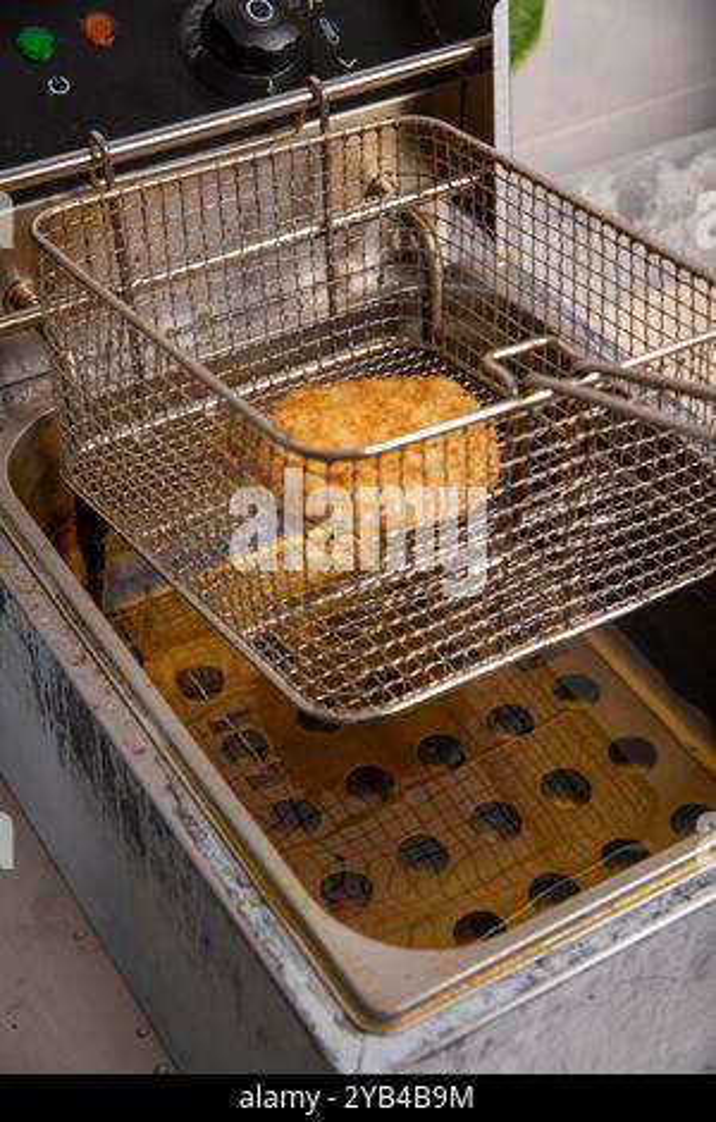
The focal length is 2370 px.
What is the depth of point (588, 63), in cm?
112.6
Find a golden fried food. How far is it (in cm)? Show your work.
Position in the image: (373, 473)
Edge pixels: (235, 559), (480, 404)
Size in pixels = √((480 − 235)² + (559 − 404)²) = 290 px
Physical size ≈ 11.0 cm
Distance from the camera = focal length × physical size / size in pixels = 2370 × 11.0 / 290 = 89.9 cm
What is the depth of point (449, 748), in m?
0.953
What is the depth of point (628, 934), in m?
0.777
